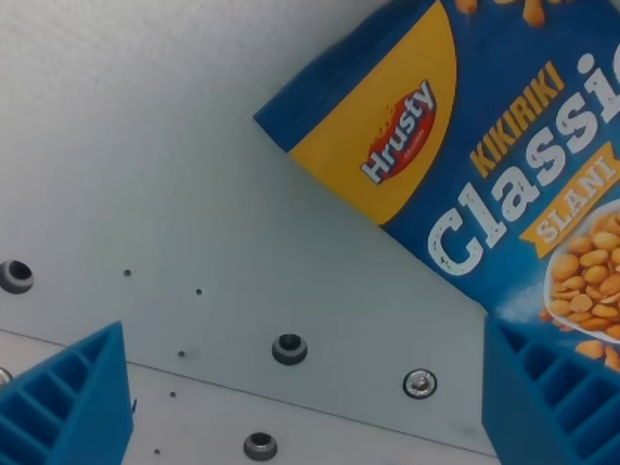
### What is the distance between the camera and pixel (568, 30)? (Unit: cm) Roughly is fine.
That's 36 cm.

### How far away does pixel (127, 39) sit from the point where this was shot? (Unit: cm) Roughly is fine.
It's roughly 40 cm from the lens.

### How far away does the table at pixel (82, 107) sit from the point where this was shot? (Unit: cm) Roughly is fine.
The camera is 41 cm from the table at pixel (82, 107).

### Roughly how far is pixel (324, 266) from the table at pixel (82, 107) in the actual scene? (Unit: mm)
About 135 mm, straight-line.

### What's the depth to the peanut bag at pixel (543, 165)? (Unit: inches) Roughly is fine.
About 15 in from the camera.

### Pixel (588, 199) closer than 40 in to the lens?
Yes.

